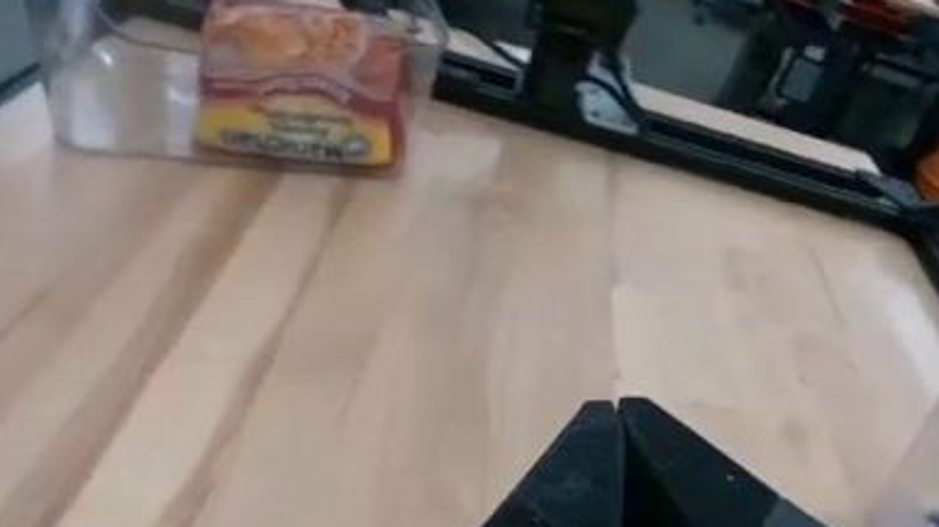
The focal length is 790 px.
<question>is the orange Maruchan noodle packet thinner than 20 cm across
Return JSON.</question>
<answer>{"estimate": true}</answer>
